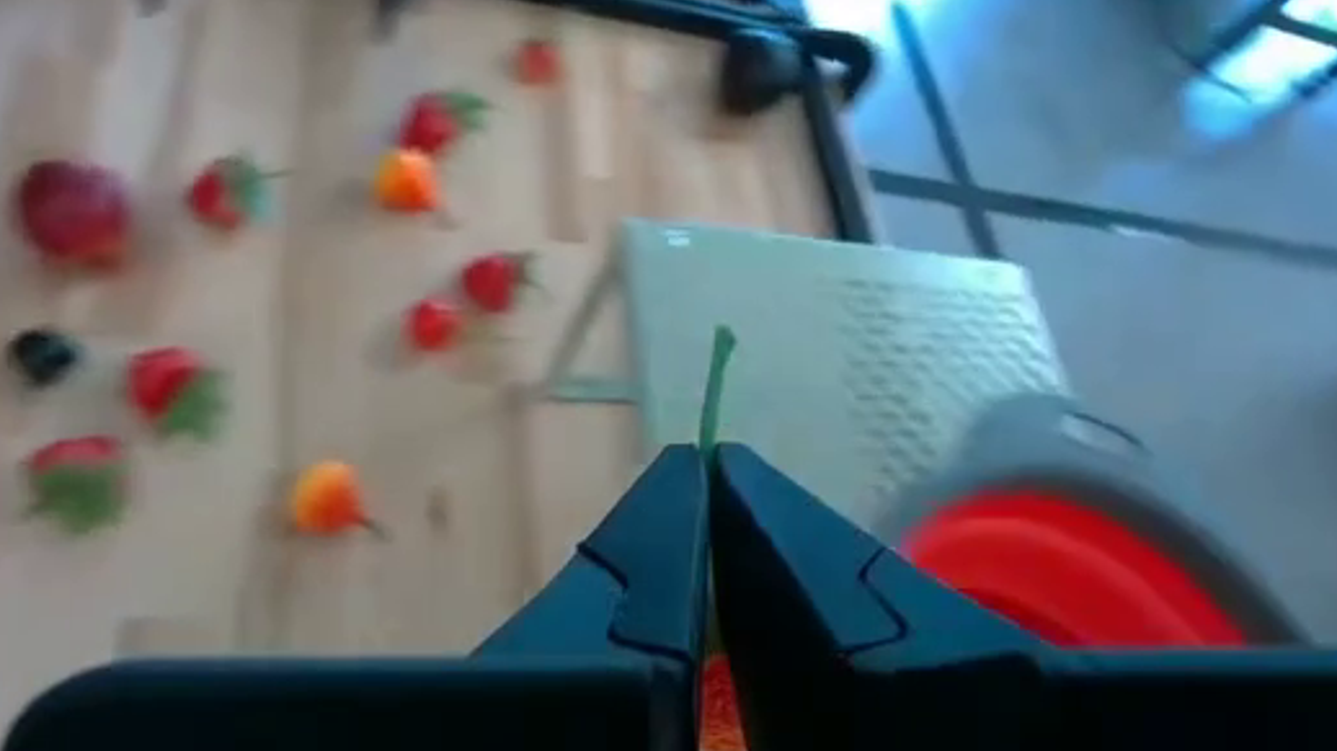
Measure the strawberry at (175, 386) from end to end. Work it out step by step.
Actual span ≈ 4.1 cm
Edges: (169, 435), (181, 348)
Span in pixels = √((181 − 169)² + (435 − 348)²) = 88 px
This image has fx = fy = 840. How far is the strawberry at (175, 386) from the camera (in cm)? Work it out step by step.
Distance = focal length × actual span / span in pixels = 840 × 4.1 / 88 = 39.1 cm
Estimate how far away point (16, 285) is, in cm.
38.4
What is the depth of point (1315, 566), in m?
1.86
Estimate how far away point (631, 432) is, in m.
0.46
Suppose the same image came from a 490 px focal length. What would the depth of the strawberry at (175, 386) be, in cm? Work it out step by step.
Distance = focal length × actual span / span in pixels = 490 × 4.1 / 88 = 22.8 cm
